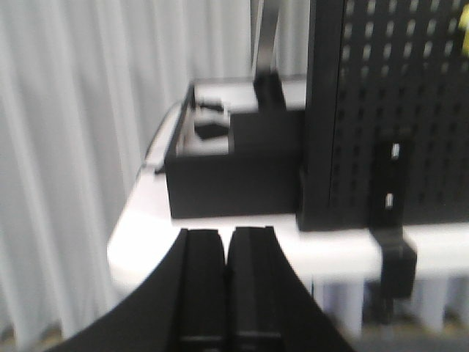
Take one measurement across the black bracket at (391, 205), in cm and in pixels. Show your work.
Physical span ≈ 14.2 cm
Endpoints: (389, 140), (395, 298)
Apparent span = sqrt((395 - 389)^2 + (298 - 140)^2) = 158 px
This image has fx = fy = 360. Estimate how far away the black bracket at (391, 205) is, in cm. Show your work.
Depth = focal length * physical span / apparent span = 360 * 14.2 / 158 = 32.4 cm
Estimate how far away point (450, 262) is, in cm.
32.0
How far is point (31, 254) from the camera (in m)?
1.22
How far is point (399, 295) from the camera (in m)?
0.32
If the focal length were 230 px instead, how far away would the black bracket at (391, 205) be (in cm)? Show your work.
Depth = focal length * physical span / apparent span = 230 * 14.2 / 158 = 20.7 cm
